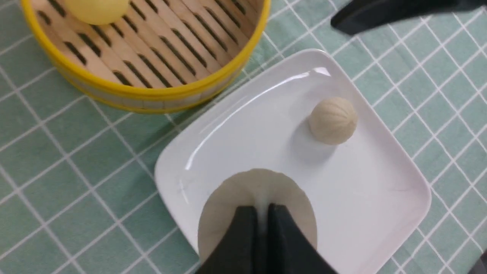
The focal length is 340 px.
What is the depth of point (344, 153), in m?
0.394
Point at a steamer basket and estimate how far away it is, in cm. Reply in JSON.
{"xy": [153, 62], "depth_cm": 34.0}
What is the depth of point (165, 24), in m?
0.349
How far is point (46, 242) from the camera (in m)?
0.312
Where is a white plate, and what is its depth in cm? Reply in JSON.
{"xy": [360, 181], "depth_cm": 39.4}
